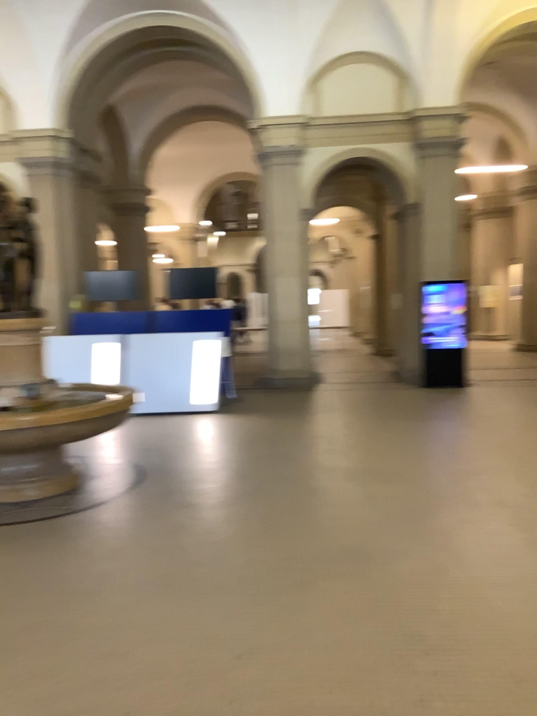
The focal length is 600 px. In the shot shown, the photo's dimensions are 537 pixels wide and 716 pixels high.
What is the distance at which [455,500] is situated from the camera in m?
4.55

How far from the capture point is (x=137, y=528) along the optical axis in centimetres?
418

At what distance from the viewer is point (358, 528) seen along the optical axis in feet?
13.4

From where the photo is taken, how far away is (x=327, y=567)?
3.50 meters

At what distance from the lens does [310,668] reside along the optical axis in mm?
2570

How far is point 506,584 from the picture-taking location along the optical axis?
3.26 m

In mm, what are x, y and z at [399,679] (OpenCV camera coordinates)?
(548, 1361, 2473)

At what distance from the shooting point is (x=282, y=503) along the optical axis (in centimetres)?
461

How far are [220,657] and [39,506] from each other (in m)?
2.48

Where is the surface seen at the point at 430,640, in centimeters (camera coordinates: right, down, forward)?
(75, 133, 274)

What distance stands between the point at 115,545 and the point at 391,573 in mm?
1777

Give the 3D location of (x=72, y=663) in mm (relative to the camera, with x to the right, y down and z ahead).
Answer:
(-865, 1390, 2662)

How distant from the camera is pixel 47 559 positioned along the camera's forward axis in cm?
374

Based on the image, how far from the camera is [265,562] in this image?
359cm
